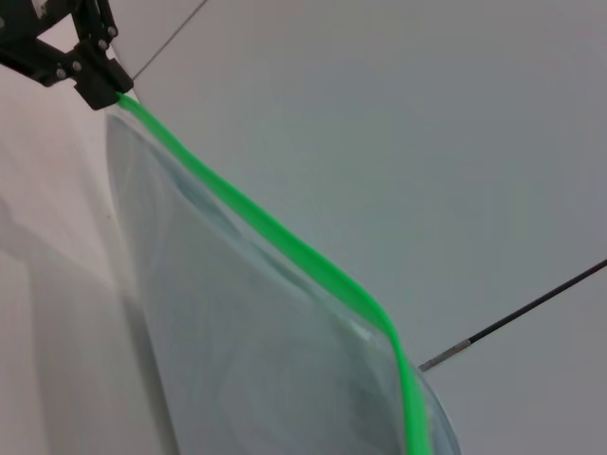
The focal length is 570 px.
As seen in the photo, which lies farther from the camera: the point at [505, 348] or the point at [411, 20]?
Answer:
The point at [411, 20].
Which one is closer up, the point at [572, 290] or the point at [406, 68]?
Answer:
The point at [572, 290].
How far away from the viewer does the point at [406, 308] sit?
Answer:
Approximately 423 mm.
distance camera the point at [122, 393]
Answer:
Approximately 345 mm.
